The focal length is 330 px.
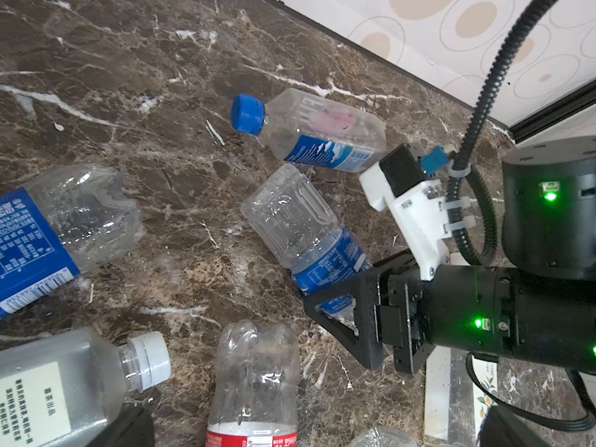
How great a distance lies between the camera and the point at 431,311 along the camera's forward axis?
0.221m

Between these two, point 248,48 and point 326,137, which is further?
point 248,48

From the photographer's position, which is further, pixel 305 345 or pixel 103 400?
pixel 305 345

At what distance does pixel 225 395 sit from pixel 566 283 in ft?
0.706

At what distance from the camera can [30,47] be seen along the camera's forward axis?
0.869ft

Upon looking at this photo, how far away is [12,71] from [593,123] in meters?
0.873

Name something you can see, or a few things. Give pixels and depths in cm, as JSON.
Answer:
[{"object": "blue label", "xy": [333, 263], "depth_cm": 28.4}, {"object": "red-labelled bottle", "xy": [250, 435], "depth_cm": 20.0}]

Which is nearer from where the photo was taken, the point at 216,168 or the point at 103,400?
the point at 103,400

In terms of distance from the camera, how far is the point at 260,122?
1.006 ft

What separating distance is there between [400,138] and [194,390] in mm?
393

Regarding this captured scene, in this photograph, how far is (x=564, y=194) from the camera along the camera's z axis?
0.150 meters

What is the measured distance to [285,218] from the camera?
0.925ft

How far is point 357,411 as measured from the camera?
0.306m

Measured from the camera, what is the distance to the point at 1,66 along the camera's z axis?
25.1 cm

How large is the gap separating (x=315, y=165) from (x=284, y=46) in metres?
0.155

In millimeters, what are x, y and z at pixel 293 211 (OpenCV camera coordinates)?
(-3, -9, 281)

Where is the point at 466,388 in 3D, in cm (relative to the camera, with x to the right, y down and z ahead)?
(20.5, 18.8, 38.3)

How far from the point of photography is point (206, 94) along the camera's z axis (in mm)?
331
